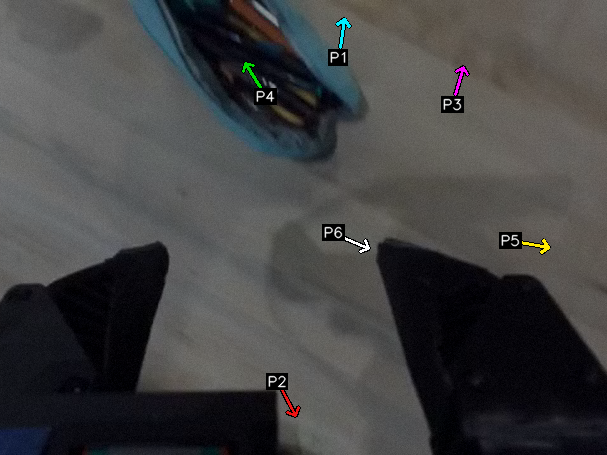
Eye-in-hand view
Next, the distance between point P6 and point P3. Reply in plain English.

Point P3 lies at a distance from point P6 of about 17.4 cm.

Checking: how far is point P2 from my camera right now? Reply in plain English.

Looking through the camera, point P2 is about 44.8 cm away.

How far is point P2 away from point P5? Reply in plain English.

Point P2 and point P5 sit about 27.4 cm from each other.

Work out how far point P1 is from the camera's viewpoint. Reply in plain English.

In this image, the depth of point P1 is roughly 40.5 cm.

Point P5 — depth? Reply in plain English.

From the lens, point P5 is about 41.0 cm away.

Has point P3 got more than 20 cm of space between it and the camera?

yep

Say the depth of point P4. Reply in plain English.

The picture puts point P4 at a depth of 38.3 cm.

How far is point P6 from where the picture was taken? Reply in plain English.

Point P6 has a depth from the camera of 42.5 cm.

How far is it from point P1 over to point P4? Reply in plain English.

Going straight from point P1 to point P4 covers 9.7 cm.

